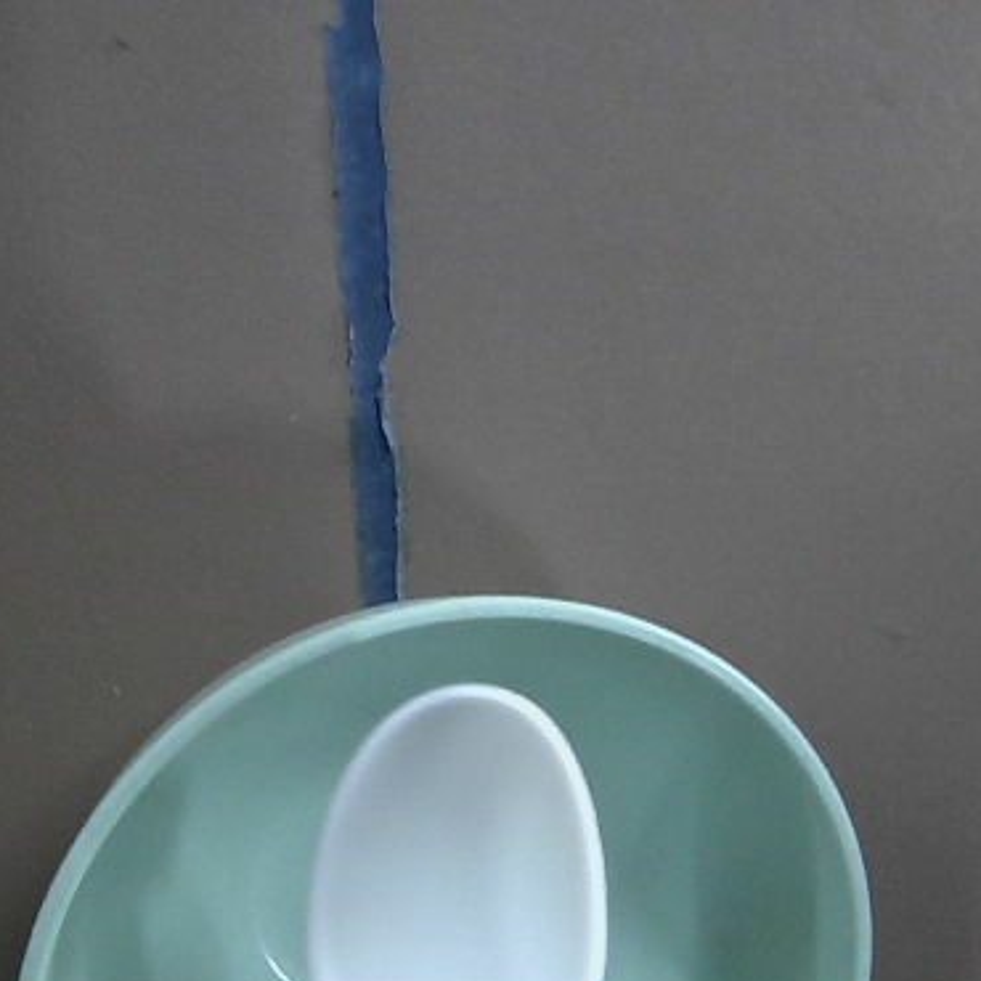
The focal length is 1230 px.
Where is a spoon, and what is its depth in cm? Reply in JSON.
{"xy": [454, 926], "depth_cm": 14.6}
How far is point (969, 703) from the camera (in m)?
0.26
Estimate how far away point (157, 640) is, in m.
0.22
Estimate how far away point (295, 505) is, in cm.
21.9
